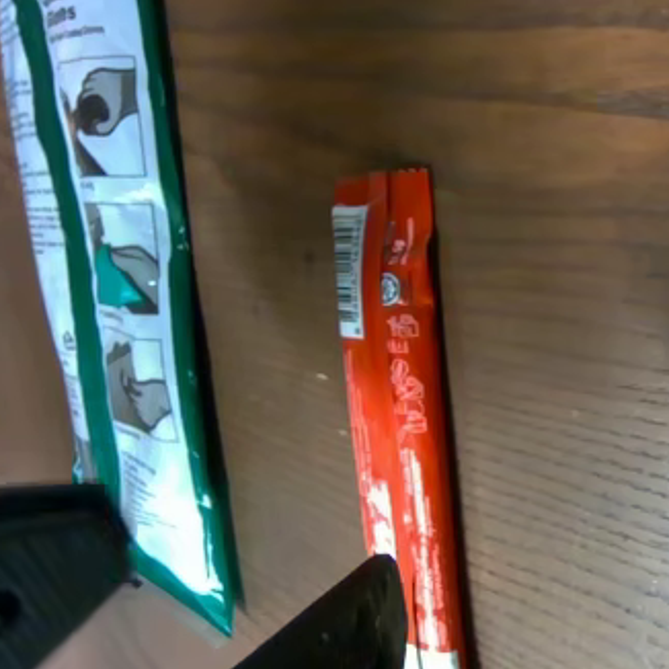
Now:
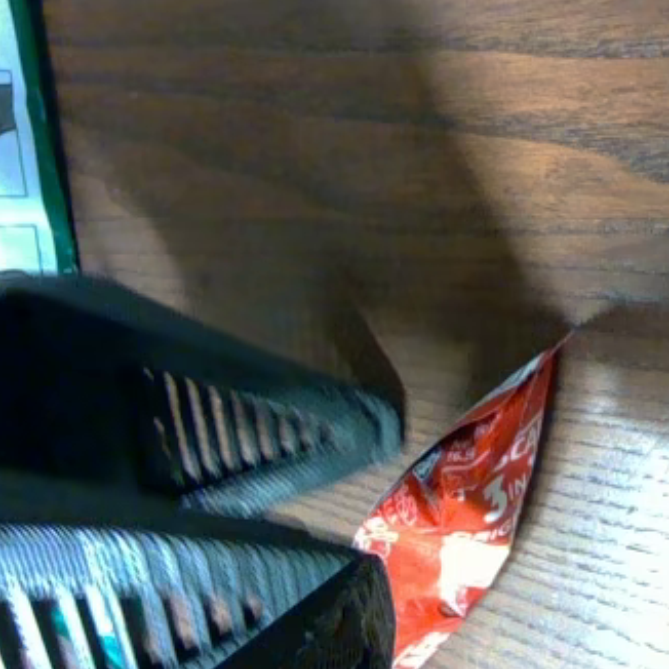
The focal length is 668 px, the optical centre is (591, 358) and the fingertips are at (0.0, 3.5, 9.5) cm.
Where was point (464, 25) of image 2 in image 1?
[583, 0]
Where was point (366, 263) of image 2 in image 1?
[469, 244]
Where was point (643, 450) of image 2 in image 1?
out of view
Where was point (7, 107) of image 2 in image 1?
[130, 92]
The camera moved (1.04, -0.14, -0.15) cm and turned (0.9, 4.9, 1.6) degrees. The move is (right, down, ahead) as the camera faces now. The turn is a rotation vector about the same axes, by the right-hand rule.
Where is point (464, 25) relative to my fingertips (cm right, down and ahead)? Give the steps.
Match in image 1: (583, 0)
Lens distortion: small
Corrected for the turn = (583, 0) rotated by (-0.9, -4.9, -1.6) degrees = (516, 13)
Shift in x = 516 - 464 = 52 px
Pixels from centre = 516 - 591 = -75 px
Depth = (focal length * move right - pixels from centre * move ahead) / shift = (668 * 1.04 - (-75) * (-0.15)) / 52 = (694.72 - 11.25) / 52 = 683.47 / 52 = 13.1 cm
Right of the camera = (x - centre x) * depth / focal length = (464 - 591) * 13.1 / 668 = -2.5 cm
Down from the camera = (y - centre y) * depth / focal length = (25 - 358) * 13.1 / 668 = -6.5 cm
Offset = (right, down, depth) - fingertips = (-2.5, -6.5, 13.1) - (0.0, 3.5, 9.5) = (-2.5, -10.0, 3.6) cm
Between the fingers? no
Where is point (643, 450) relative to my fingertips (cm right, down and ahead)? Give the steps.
Match in image 1: out of view, so can't triangulate
Depth by eye ≈ 12.3 cm
Right of the camera = (x - centre x) * depth / focal length = (643 - 591) * 12.3 / 668 = 1.0 cm
Down from the camera = (y - centre y) * depth / focal length = (450 - 358) * 12.3 / 668 = 1.7 cm
Offset = (right, down, depth) - fingertips = (1.0, 1.7, 12.3) - (0.0, 3.5, 9.5) = (1.0, -1.8, 2.8) cm
Between the fingers? no
